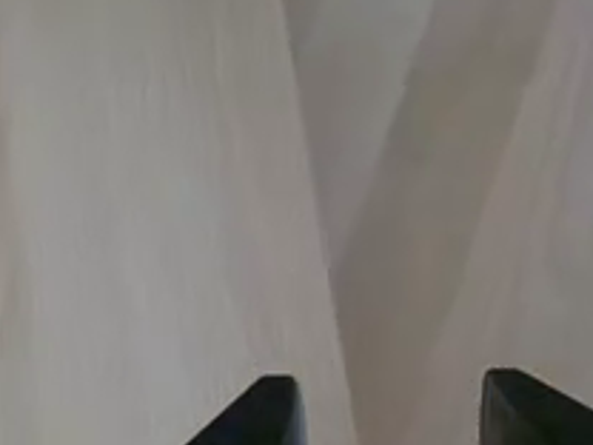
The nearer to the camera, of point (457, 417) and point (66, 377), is point (66, 377).
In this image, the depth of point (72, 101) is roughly 9.5 inches.
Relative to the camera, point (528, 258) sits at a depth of 14.6 inches.
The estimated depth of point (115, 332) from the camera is 9.1 inches.
